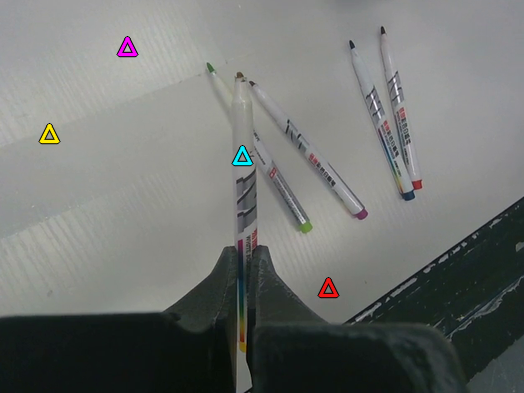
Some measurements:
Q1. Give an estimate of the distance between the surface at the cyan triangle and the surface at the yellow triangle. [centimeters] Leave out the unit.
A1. 13.8

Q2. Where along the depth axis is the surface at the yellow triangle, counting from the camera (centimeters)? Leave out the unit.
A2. 19.1

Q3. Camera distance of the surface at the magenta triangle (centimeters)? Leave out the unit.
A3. 20.4

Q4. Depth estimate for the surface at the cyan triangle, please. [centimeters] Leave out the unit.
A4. 12.4

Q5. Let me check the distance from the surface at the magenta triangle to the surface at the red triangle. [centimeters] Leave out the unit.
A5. 21.7

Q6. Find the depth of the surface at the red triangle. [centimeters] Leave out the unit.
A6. 24.7

